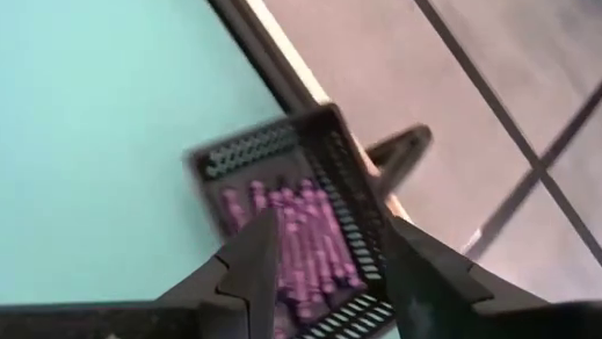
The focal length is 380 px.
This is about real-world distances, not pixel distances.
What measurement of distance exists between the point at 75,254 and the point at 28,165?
0.204 feet

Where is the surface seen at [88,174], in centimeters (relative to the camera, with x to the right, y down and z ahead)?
(-13.6, 0.3, 24.0)

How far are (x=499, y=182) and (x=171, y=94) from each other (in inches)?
61.32

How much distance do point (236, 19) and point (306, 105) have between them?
90 millimetres

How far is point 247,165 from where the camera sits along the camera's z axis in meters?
0.276

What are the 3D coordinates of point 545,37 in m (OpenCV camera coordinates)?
(1.254, -0.676, 1.903)

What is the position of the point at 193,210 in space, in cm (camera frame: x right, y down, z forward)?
(-7.5, 2.8, 26.0)

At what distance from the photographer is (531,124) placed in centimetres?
168.6

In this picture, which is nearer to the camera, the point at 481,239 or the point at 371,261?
the point at 371,261

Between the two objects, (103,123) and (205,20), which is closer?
(103,123)

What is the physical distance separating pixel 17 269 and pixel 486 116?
1.726 metres

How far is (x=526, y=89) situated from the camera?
68.35 inches

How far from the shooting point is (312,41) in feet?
4.502

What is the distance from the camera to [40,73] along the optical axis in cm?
24.2

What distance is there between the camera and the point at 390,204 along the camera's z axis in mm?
278

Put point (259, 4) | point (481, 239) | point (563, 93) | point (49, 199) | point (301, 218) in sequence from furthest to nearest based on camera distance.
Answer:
point (563, 93) > point (481, 239) > point (259, 4) > point (301, 218) > point (49, 199)

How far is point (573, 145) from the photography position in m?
1.752

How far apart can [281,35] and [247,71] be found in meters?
0.045

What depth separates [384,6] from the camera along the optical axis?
61.63 inches

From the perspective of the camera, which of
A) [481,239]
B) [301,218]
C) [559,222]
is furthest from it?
[559,222]

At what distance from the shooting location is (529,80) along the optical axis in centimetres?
176.5

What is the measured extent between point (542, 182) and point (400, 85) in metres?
0.777

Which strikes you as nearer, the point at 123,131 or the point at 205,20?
the point at 123,131
